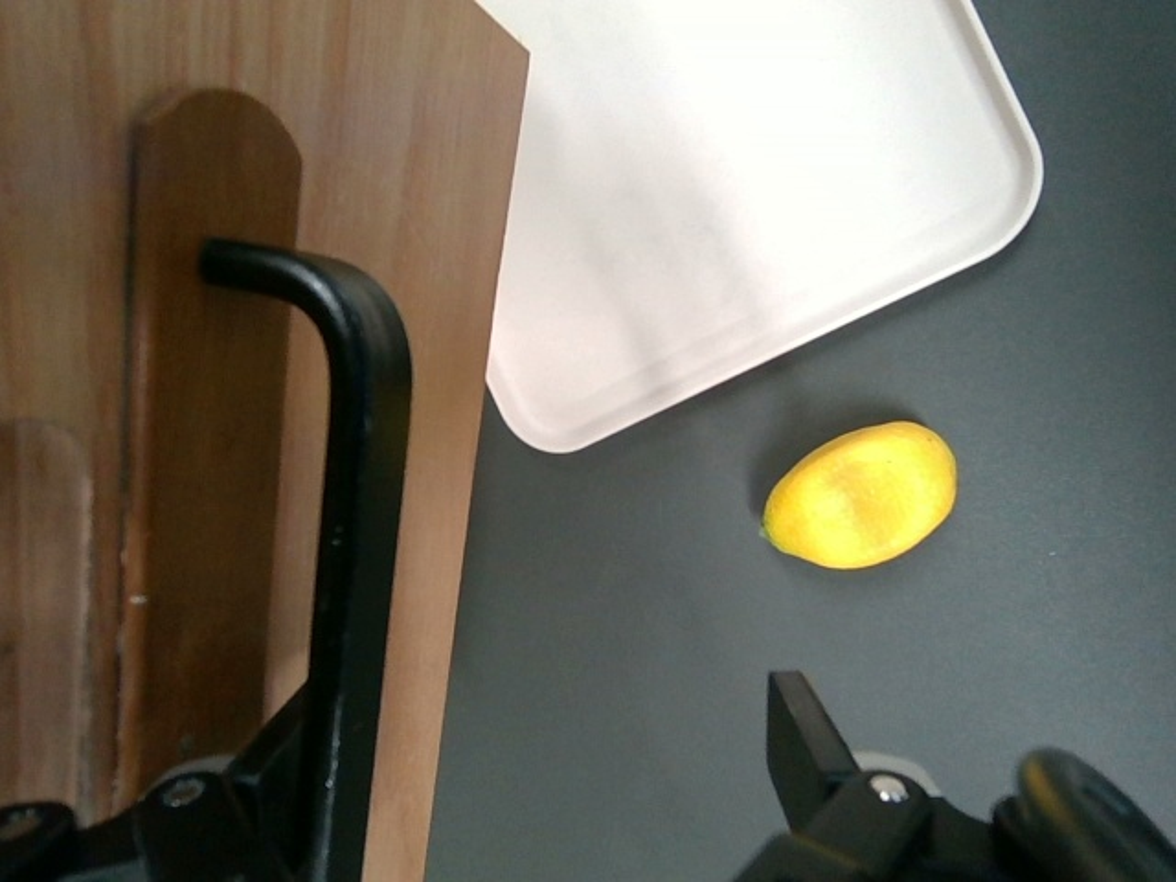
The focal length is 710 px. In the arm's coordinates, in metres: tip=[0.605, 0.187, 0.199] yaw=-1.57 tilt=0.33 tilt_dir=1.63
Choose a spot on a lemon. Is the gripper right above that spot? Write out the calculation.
Lemon: at (871, 491)
Spot straight below the gripper: (717, 487)
Offset right in the picture ≈ 0.071 m
Offset up in the picture ≈ 0.010 m
Picture right, in the arm's axes = (cos(yaw), sin(yaw)) = (cos(-1.57), sin(-1.57)) = (0.001, -1.000)
Picture up, in the arm's axes = (-sin(yaw), cos(yaw)) = (1.000, 0.001)
Move = offset right × picture right + offset up × picture up = 0.071 × (0.001, -1.000) + 0.010 × (1.000, 0.001) = (0.010, -0.071) m
New position = tip + move = (0.605, 0.187) + (0.010, -0.071) = (0.615, 0.116) m
Length of the move = √(0.010² + (-0.071)²) = 0.072 m
Lined up (within 0.02 m)? 0.072 ≥ 0.02, so no
